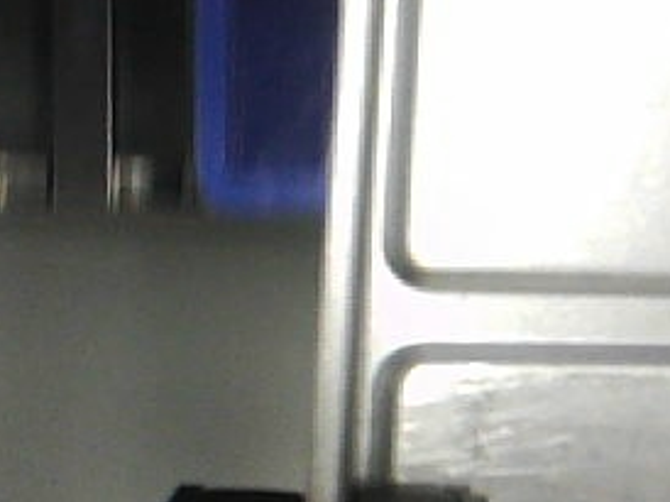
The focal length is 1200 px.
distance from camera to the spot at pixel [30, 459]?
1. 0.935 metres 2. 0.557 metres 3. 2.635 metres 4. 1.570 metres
1
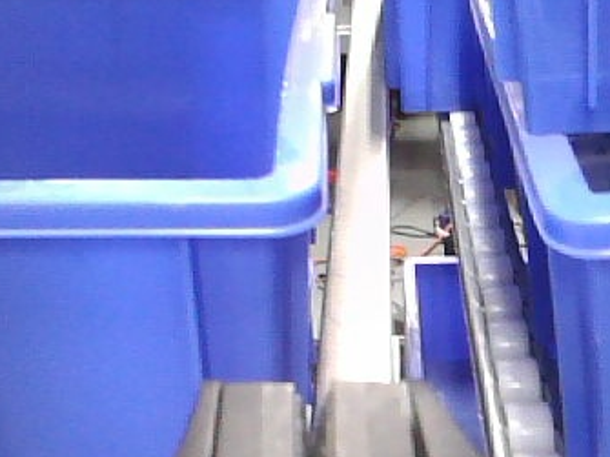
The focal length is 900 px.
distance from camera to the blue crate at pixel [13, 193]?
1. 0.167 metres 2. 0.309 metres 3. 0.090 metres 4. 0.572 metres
2
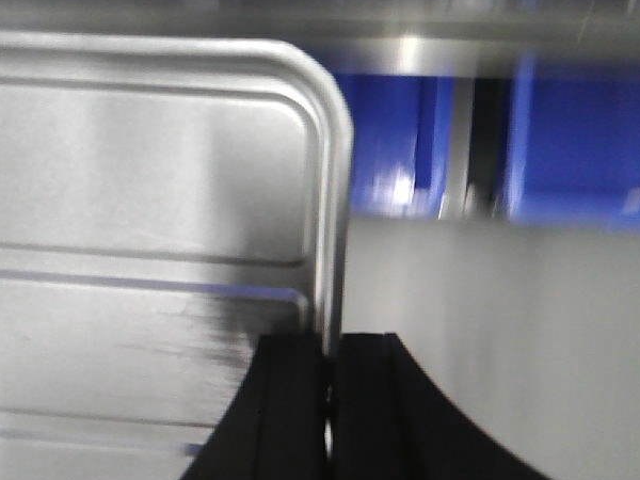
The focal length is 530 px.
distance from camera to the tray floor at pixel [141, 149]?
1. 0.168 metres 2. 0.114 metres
2
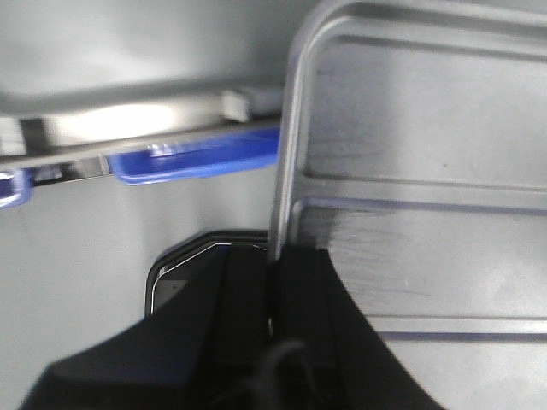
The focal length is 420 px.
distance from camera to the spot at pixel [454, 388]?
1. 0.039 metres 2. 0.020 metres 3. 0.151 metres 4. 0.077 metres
3
